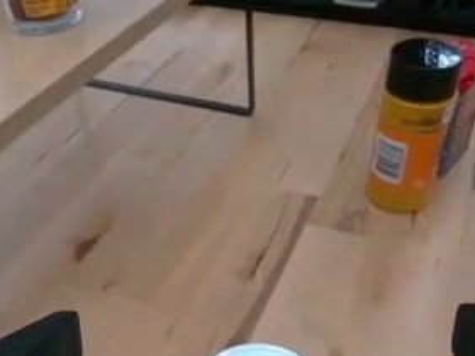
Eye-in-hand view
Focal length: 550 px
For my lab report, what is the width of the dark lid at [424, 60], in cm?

Around 4.2 centimeters, I'd say.

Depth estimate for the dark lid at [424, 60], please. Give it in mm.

The depth is 331 millimeters.

